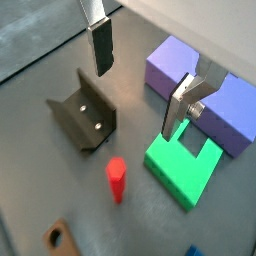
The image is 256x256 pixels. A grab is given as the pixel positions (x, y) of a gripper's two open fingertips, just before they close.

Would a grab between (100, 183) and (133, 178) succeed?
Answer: Yes

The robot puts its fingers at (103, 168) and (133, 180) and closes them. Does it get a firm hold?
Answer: Yes

